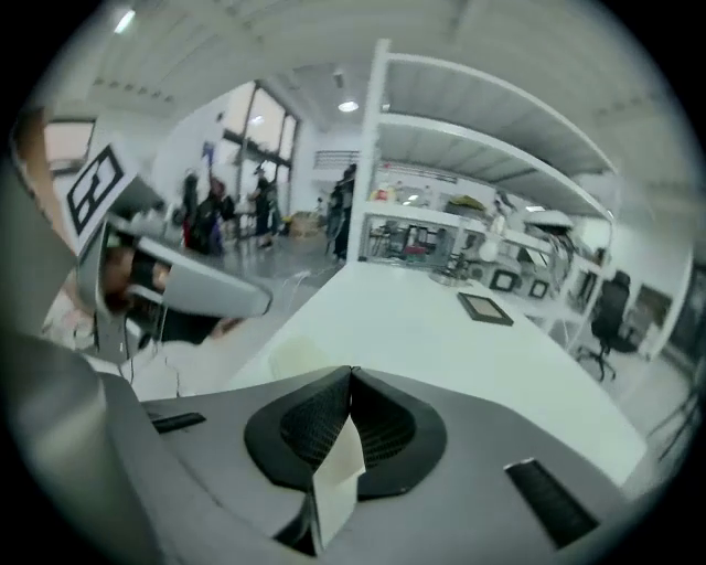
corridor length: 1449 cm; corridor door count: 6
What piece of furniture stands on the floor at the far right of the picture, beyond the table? A black office chair
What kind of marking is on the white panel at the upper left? A black square marker pattern
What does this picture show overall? A fisheye view from a gripper holding a pale, thin item over a white table, with shelving, people and large windows in a bright workshop-like room behind.
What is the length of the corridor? The corridor is 1449 cm long.
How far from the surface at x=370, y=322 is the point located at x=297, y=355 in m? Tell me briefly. That's roughly 0.15 meters.
